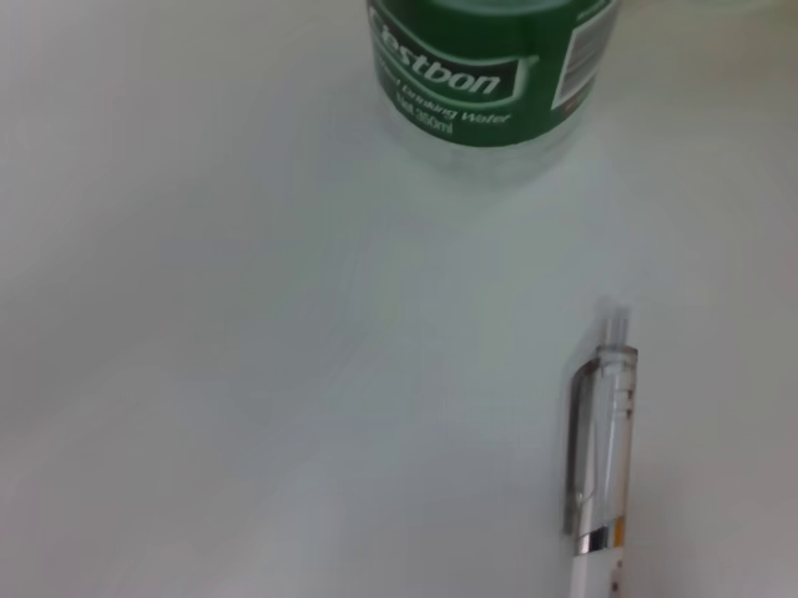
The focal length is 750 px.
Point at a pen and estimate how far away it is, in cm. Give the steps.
Location: (602, 385)
Edge pixels: (568, 451), (629, 455)
Apparent size = √((629 - 568)² + (455 - 451)²) = 61 px
True size ≈ 1.6 cm
Distance from the camera = focal length · true size / apparent size = 750 · 1.6 / 61 = 19.7 cm
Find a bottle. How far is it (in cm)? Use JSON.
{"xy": [486, 80], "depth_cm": 16.7}
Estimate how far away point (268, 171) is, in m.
0.226
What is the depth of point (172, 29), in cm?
24.2
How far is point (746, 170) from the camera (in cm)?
21.9
